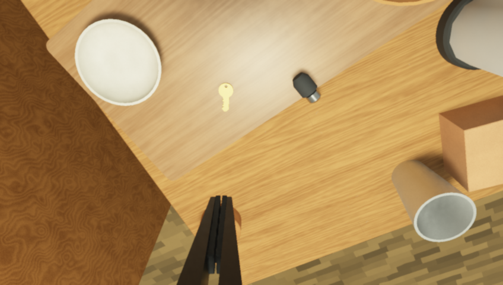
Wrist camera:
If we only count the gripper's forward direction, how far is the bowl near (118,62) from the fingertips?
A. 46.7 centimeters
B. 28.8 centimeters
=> B
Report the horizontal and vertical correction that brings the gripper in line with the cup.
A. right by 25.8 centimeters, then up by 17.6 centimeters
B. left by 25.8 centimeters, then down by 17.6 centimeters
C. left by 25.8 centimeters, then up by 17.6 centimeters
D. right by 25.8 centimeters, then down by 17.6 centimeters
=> D
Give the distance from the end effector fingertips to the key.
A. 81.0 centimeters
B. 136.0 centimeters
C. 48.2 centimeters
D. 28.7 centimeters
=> D
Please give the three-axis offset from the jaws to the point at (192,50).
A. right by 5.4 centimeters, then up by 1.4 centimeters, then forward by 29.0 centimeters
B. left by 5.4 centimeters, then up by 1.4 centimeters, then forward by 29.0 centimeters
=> B
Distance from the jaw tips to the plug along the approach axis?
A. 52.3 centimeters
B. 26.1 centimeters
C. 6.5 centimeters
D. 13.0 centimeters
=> B
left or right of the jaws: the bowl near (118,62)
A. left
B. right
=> A
